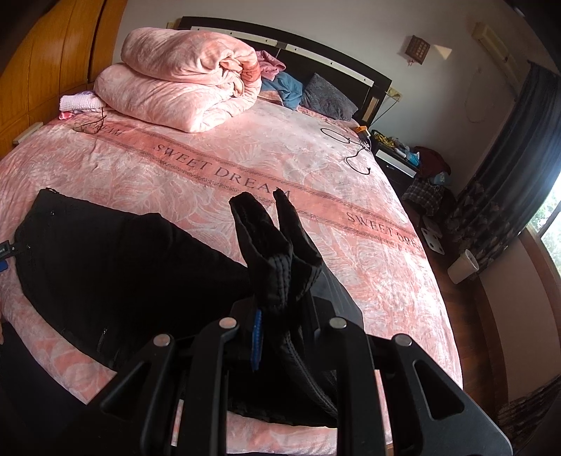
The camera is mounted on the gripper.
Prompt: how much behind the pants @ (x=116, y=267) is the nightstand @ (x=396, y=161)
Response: 136.1cm.

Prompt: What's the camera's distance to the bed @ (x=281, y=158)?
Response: 70.3cm.

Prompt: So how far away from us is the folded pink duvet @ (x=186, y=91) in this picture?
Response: 57.1cm.

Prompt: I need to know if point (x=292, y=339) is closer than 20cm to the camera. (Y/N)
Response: Y.

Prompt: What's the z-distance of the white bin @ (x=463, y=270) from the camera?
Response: 140.7cm.

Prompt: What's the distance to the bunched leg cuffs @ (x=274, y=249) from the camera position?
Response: 10.8cm.

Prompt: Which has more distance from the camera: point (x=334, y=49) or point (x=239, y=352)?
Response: Point (x=334, y=49).

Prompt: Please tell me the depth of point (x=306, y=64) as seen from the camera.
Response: 137.8cm.

